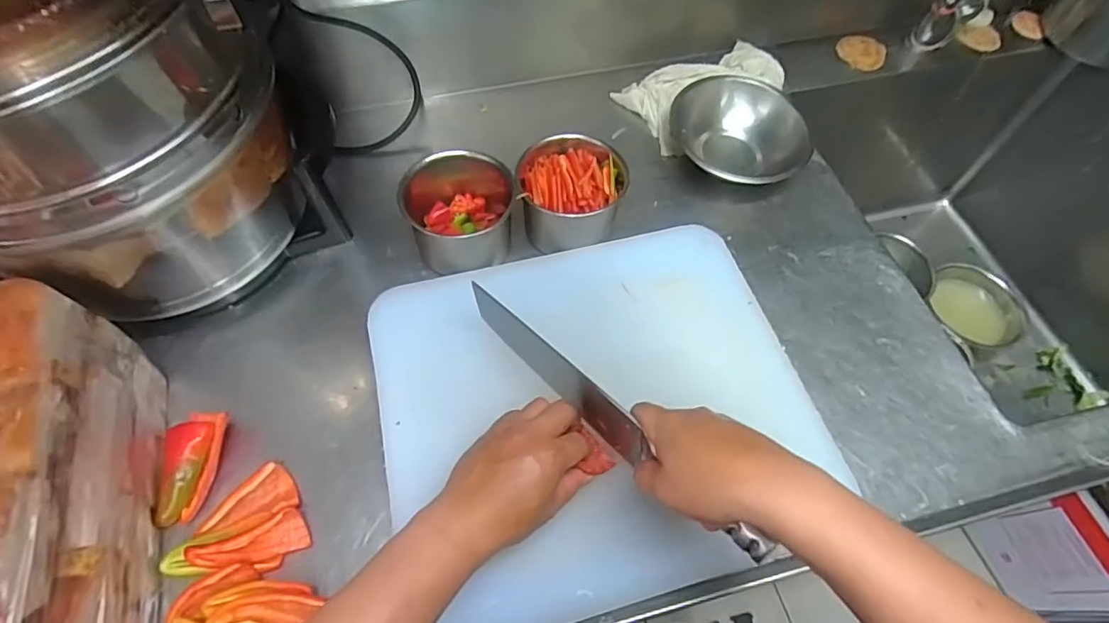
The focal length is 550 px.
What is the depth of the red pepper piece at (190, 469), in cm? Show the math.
Endpoints: (201, 412), (175, 524)
Physical size ≈ 10.5 cm
Size in pixels = √((201 - 175)² + (524 - 412)²) = 115 px
Depth = focal length · physical size / size in pixels = 550 · 10.5 / 115 = 50.2 cm
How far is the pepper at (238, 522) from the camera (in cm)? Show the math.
Endpoints: (165, 575), (289, 471)
Physical size ≈ 13.8 cm
Size in pixels = √((289 - 165)² + (575 - 471)²) = 162 px
Depth = focal length · physical size / size in pixels = 550 · 13.8 / 162 = 46.9 cm
